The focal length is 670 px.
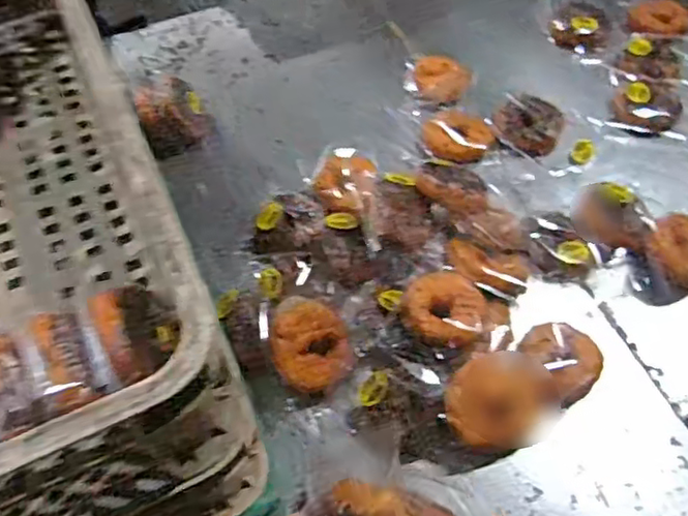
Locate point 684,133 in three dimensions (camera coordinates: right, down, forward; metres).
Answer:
(0.489, -0.178, 0.945)

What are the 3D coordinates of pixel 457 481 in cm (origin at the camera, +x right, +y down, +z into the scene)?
(11.9, 23.4, 70.1)

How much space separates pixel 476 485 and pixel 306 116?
0.579 metres

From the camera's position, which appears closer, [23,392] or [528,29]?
[23,392]

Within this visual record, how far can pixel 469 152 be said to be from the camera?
3.000 feet

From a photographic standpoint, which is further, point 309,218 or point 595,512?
point 309,218

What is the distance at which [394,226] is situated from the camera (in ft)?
2.603

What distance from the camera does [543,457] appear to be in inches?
27.73

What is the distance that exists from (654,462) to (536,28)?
2.625 ft

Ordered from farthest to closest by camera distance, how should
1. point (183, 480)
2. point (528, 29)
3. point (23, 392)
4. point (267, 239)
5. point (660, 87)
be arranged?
point (528, 29), point (660, 87), point (267, 239), point (183, 480), point (23, 392)

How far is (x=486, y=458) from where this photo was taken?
71.0 cm

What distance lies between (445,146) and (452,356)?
332 mm

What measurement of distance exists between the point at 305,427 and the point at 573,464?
11.40 inches

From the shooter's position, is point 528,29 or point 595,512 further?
point 528,29

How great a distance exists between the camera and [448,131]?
0.936m

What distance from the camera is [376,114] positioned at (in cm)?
98.3

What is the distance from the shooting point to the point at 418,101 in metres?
0.972

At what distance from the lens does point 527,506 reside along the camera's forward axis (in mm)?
689

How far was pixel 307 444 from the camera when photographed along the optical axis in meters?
0.749

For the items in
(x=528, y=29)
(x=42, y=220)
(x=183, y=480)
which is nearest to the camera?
(x=183, y=480)

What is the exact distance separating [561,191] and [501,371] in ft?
1.006

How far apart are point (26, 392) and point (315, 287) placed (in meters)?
0.415

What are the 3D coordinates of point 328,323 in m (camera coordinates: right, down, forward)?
(-0.017, 0.073, 0.759)
